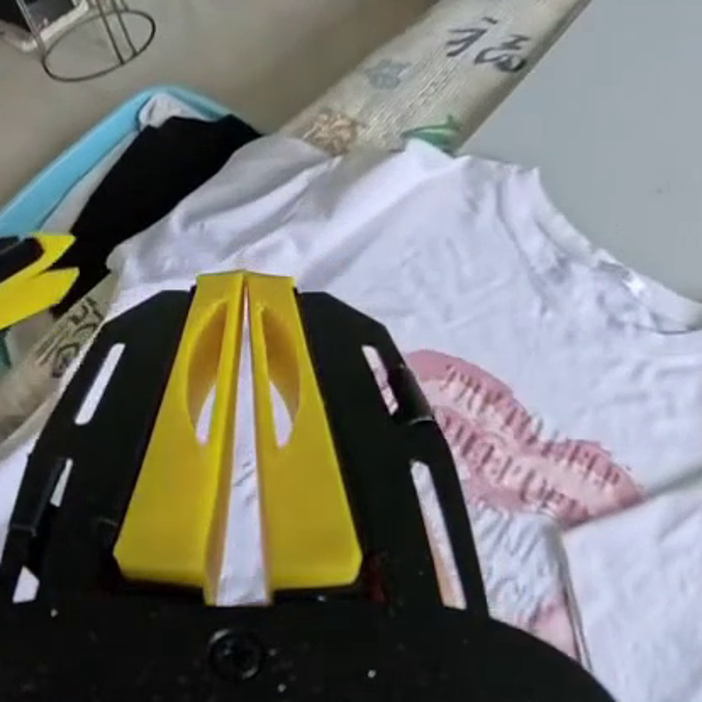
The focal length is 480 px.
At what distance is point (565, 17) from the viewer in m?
0.59

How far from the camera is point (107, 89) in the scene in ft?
3.89

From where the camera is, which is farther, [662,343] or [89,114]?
[89,114]

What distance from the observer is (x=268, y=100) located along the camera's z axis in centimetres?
117.1

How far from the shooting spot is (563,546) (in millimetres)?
326

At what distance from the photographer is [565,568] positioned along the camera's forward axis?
321 millimetres

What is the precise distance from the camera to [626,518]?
0.33m

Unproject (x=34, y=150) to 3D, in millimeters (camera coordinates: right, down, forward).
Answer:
(-901, -576, 1096)

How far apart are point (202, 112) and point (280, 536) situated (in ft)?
2.87

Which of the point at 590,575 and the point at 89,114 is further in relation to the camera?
the point at 89,114

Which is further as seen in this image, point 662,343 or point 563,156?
point 563,156

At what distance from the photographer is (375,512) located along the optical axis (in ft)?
0.23

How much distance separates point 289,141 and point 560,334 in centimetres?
33.3

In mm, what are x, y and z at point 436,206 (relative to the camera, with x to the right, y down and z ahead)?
(81, -129, 423)

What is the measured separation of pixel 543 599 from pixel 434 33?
2.177ft

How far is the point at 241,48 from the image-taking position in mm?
1262

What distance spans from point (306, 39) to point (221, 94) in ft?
1.15

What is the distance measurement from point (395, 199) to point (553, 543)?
310 mm

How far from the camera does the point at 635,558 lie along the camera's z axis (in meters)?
0.32

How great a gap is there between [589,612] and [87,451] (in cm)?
37.1

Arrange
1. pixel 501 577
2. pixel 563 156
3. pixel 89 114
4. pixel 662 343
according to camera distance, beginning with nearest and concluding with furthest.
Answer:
pixel 501 577 → pixel 662 343 → pixel 563 156 → pixel 89 114

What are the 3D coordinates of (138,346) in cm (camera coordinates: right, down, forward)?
(-4.2, 0.0, 8.8)

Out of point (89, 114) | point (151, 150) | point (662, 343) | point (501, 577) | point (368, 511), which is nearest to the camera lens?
point (368, 511)
